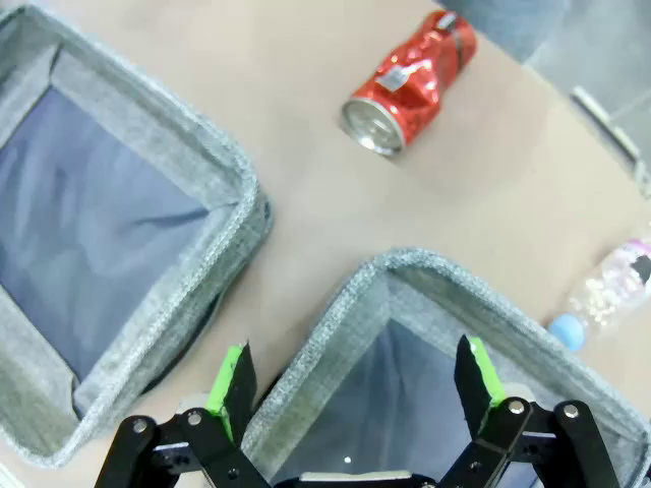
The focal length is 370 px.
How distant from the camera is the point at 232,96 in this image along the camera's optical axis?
0.262 metres

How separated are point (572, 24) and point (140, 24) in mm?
1689

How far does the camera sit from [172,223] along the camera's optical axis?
0.238 m

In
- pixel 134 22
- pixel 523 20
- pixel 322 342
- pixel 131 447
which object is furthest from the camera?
pixel 523 20

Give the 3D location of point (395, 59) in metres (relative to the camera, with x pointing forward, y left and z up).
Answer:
(0.241, -0.052, 0.141)

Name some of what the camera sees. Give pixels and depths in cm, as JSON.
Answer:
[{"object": "crushed red can", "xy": [413, 76], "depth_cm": 23.0}]

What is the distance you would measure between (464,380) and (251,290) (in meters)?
0.159

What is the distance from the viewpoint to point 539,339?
0.557ft

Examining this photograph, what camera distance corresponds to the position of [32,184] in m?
0.231

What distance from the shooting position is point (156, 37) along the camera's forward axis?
26.3 centimetres

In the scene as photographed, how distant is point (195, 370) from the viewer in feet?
0.772

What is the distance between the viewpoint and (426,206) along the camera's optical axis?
265 millimetres

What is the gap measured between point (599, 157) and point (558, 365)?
242mm

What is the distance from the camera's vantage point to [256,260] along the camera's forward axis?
24.9cm

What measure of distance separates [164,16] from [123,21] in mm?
42

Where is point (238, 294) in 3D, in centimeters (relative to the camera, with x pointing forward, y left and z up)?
(24.5, 5.7, -2.7)

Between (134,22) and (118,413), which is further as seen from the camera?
(134,22)

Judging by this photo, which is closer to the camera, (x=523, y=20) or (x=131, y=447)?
(x=131, y=447)
